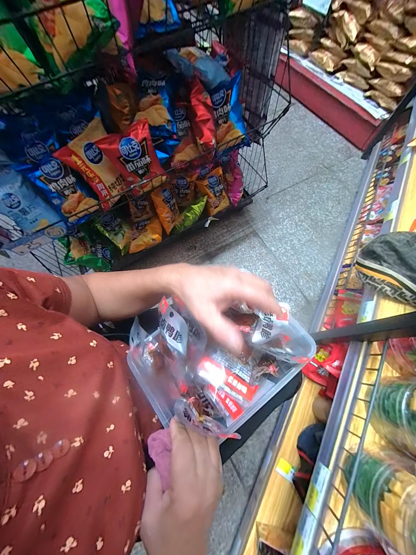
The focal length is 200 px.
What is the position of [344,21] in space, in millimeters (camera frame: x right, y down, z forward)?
(699, -1315, 1010)

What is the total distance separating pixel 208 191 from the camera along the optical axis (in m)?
0.884

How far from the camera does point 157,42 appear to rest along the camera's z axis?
18.53 inches

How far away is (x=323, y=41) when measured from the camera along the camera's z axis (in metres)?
1.105

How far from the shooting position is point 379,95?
1016mm

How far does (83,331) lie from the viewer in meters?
0.230

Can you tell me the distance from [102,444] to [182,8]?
916 millimetres

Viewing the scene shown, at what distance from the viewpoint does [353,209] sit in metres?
0.987

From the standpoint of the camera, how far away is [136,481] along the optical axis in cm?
19.1

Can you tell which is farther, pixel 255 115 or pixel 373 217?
pixel 373 217

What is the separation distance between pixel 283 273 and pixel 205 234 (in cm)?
44.4

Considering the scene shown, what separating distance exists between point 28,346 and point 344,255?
100.2 cm

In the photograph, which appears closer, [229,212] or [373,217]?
[373,217]

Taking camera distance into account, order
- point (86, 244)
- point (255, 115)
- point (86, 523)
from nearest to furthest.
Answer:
point (86, 523), point (255, 115), point (86, 244)

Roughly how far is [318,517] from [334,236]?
100.0 centimetres

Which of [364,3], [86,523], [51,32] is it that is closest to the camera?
[86,523]

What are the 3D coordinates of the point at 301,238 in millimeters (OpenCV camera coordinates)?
(475, -197, 1000)

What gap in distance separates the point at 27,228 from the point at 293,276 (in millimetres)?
1006

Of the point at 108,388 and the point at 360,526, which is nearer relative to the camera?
the point at 108,388

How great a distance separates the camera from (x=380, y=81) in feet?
3.285

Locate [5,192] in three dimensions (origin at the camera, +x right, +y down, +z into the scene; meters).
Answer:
(-0.528, -0.222, 0.515)

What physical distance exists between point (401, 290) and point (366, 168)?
3.282 ft

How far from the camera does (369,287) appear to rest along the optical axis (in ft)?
1.686
